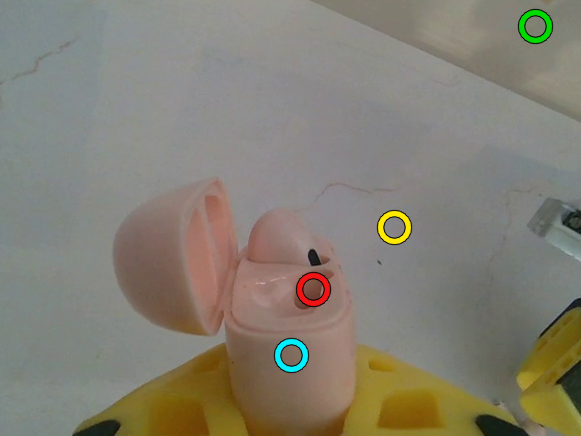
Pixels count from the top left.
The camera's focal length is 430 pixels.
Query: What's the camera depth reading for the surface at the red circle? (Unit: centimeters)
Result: 7.7
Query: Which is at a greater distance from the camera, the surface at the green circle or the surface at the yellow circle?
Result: surface at the green circle
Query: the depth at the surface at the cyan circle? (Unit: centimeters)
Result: 6.4
